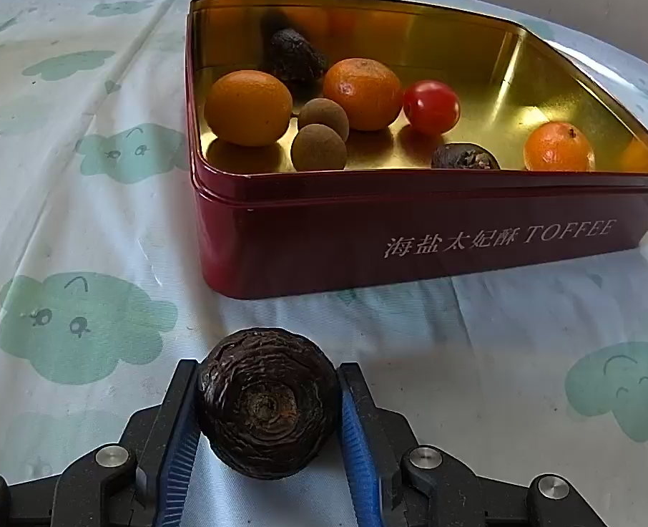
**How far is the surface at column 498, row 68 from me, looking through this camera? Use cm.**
29.2 cm.

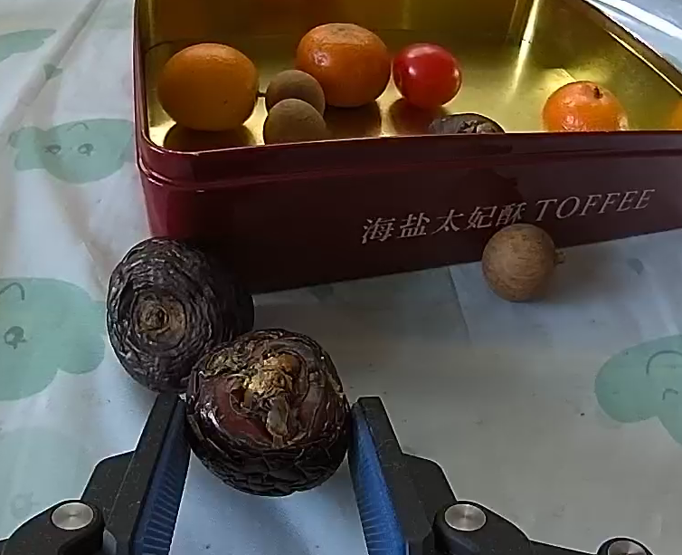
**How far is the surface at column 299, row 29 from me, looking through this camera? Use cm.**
28.0 cm.

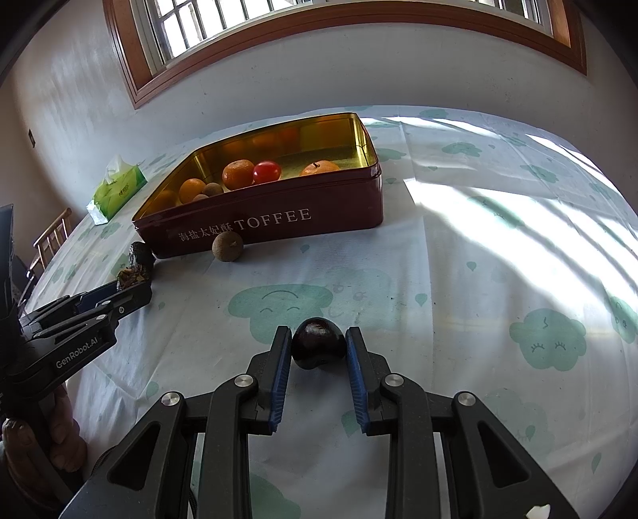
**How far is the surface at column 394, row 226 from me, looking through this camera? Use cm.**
18.0 cm.

